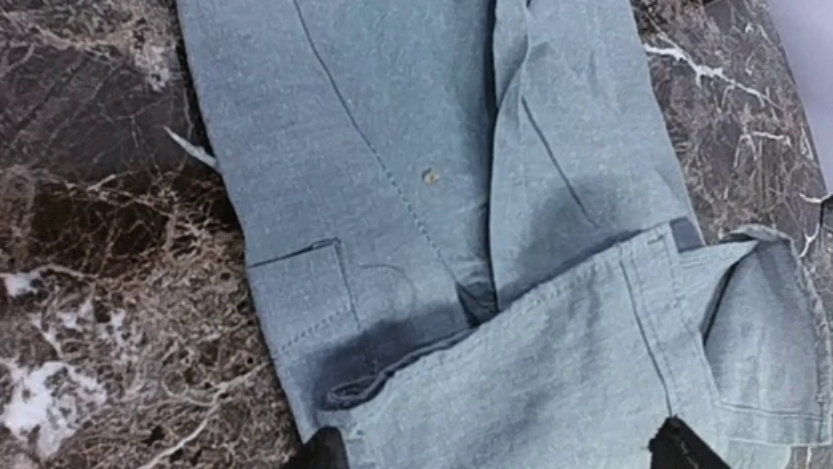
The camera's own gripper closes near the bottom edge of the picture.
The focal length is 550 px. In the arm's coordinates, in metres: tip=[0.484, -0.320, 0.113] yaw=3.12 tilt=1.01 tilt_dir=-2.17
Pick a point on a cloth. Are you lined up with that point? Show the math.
Cloth: at (450, 168)
Going straight down, the gripper lands at: (333, 416)
Gap right in the picture ≈ 0.043 m
Gap up in the picture ≈ 0.089 m
Picture right, in the arm's axes = (cos(yaw), sin(yaw)) = (cos(3.12), sin(3.12)) = (-1.000, 0.022)
Picture up, in the arm's axes = (-sin(yaw), cos(yaw)) = (-0.022, -1.000)
Move = gap right · picture right + gap up · picture up = 0.043 · (-1.000, 0.022) + 0.089 · (-0.022, -1.000) = (-0.045, -0.088) m
Goal = tip + move = (0.484, -0.320) + (-0.045, -0.088) = (0.439, -0.408) m
Length of the move = √((-0.045)² + (-0.088)²) = 0.099 m
Lined up (within 0.02 m)? 0.099 ≥ 0.02, so no
